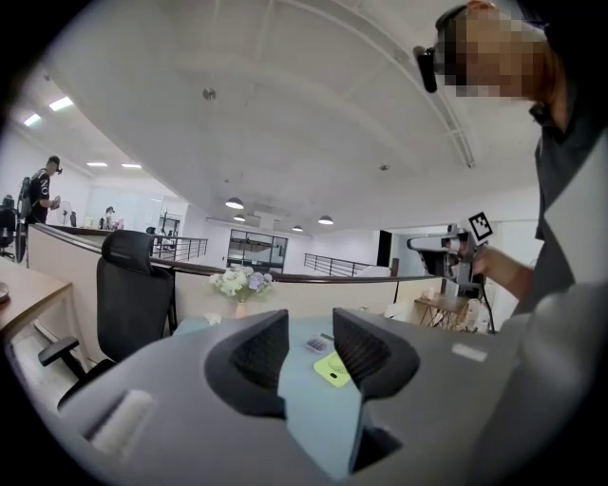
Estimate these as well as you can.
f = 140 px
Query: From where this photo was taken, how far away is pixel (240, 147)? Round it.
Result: 114 inches
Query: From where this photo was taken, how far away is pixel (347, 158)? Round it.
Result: 122 inches
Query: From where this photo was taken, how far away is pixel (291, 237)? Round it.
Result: 303 inches
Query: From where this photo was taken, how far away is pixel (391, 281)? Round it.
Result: 50 inches
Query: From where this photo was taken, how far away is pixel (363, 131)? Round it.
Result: 90 inches
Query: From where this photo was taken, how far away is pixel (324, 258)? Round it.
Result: 265 inches
